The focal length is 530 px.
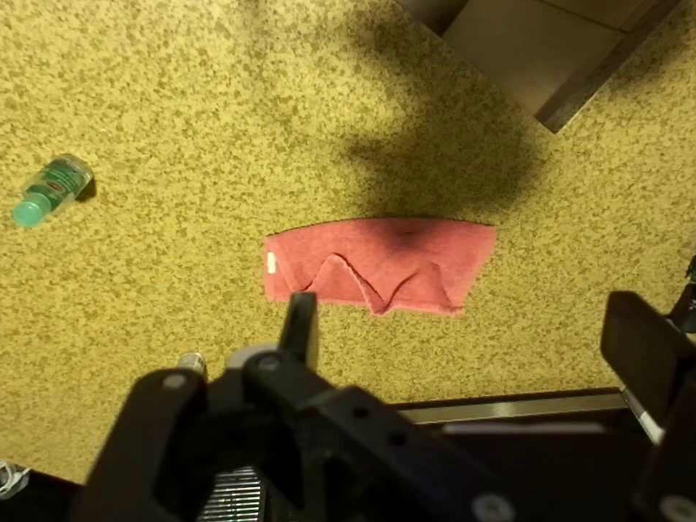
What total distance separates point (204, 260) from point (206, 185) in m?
0.096

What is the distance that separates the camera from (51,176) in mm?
540

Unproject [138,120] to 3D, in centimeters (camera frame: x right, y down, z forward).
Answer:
(-21.4, -14.4, 55.3)

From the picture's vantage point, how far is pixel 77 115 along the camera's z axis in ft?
1.801

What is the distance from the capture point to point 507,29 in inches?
20.71

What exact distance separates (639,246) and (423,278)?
0.283 metres

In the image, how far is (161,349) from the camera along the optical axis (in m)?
0.701

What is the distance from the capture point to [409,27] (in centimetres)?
51.5

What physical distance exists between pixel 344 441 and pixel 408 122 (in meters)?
0.514

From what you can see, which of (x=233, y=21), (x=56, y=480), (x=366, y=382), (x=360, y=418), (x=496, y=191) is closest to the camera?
(x=360, y=418)

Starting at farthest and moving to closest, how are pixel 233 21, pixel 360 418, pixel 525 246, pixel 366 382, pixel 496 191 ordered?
1. pixel 366 382
2. pixel 525 246
3. pixel 496 191
4. pixel 233 21
5. pixel 360 418

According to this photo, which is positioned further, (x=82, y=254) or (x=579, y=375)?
(x=579, y=375)

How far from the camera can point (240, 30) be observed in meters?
0.510

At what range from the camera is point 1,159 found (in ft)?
1.873

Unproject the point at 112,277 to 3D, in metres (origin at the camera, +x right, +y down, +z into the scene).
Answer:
(-0.280, 0.019, 0.643)

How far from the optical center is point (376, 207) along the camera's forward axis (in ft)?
2.016

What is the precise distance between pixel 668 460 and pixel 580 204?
60.5cm

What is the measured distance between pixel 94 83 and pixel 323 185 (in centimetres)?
24.9

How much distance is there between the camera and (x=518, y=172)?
601 mm

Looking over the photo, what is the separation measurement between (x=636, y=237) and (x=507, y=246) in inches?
6.55

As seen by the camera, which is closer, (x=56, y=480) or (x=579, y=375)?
(x=579, y=375)

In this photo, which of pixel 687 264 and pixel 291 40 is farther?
pixel 687 264

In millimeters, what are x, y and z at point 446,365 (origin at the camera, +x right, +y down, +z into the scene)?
(141, 148, 751)
